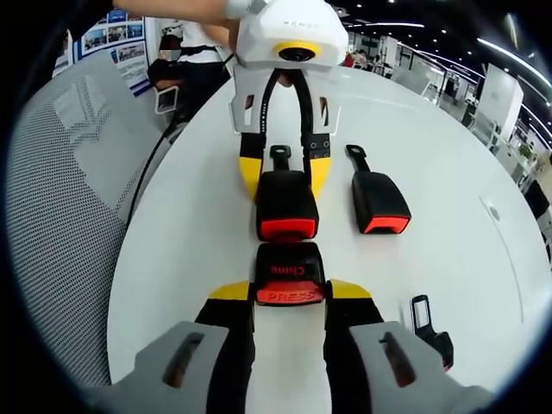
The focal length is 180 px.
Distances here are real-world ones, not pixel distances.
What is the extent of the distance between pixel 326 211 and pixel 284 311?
0.347 feet

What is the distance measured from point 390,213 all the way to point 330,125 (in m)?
0.096

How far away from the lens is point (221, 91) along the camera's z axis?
486 millimetres

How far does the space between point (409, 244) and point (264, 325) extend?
0.160 m

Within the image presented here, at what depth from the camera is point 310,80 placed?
0.125 m

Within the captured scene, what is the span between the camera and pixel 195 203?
18.8cm

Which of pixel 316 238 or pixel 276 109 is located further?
pixel 276 109

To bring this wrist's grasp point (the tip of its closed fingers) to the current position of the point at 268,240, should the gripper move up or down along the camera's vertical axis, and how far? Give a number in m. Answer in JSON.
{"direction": "up", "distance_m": 0.033}

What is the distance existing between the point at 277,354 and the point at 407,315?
11.4 centimetres

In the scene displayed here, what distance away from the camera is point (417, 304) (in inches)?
4.44

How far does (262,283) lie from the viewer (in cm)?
11.0

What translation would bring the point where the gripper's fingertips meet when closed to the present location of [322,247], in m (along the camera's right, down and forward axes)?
(0.032, -0.024, 0.032)

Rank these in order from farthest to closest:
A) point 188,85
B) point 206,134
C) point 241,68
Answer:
point 188,85 → point 206,134 → point 241,68

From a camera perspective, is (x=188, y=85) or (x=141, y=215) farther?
(x=188, y=85)

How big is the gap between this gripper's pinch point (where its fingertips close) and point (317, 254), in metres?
0.034

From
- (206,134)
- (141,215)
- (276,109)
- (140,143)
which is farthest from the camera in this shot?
(276,109)

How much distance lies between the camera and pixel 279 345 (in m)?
0.103

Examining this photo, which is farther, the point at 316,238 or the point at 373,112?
the point at 373,112

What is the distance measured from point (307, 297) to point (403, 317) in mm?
94

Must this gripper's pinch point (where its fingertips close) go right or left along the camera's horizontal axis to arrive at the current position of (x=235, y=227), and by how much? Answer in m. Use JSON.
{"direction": "left", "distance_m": 0.047}

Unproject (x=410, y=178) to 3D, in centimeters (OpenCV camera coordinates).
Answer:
(19.4, -4.1, 22.5)

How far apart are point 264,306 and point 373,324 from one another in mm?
87

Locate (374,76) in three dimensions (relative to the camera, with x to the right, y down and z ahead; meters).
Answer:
(0.607, -0.840, 0.858)

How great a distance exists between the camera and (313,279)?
0.367 feet

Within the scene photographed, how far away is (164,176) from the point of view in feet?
0.722

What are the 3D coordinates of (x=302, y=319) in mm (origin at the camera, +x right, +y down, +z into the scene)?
(15, 85, 116)

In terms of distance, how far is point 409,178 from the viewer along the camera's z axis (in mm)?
224
